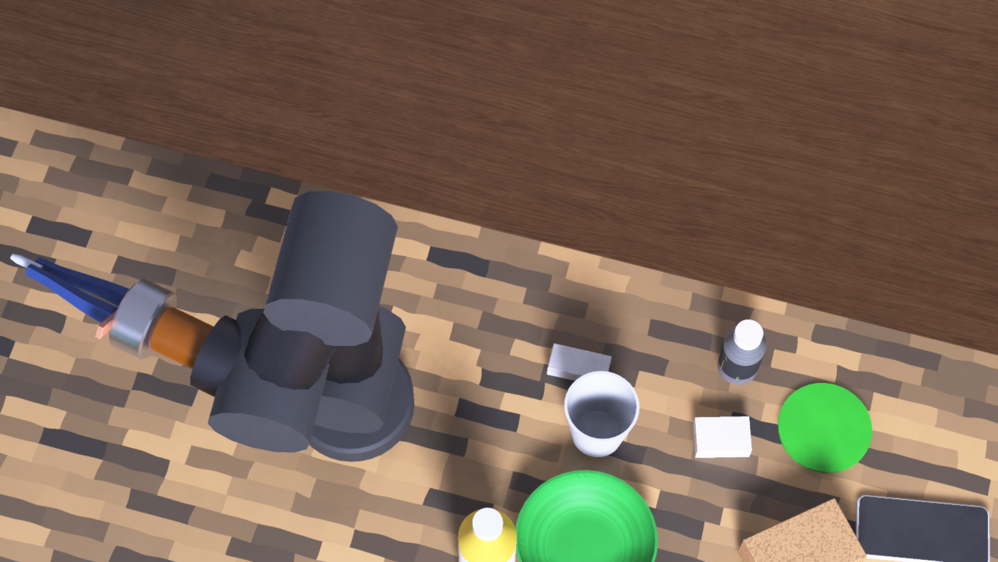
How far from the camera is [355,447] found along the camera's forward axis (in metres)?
2.020

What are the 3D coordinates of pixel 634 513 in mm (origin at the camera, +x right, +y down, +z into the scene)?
(144, 248, 2010)

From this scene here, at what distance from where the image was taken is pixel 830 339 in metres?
2.116

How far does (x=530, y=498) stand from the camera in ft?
6.553

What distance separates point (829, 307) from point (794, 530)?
91.6cm

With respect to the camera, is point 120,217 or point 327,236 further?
point 120,217

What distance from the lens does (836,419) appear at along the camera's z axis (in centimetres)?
207.2

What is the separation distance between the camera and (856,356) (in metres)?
2.108

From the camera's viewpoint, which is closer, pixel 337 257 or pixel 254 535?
pixel 337 257

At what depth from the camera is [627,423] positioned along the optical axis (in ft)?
6.646

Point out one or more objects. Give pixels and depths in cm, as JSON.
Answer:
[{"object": "box", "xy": [575, 362], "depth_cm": 207.9}, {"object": "coaster", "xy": [825, 428], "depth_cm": 206.8}]

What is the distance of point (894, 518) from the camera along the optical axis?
2023 millimetres

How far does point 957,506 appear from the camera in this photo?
6.656 feet

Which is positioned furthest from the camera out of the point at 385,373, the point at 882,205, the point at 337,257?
the point at 882,205

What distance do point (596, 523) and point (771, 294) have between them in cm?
91.3

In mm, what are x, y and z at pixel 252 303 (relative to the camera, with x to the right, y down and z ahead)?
(-279, 25, 2126)

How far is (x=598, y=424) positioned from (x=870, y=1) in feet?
4.163
